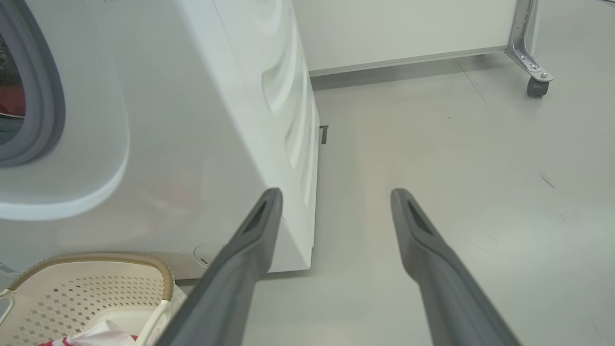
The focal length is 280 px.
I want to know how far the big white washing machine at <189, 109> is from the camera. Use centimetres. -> roughly 21 cm
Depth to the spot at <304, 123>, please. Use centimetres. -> roughly 49 cm
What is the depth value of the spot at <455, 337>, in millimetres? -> roughly 55 mm
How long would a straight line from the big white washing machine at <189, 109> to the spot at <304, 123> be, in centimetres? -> roughly 29 cm
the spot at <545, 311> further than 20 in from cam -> no
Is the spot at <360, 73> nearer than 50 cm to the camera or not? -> no
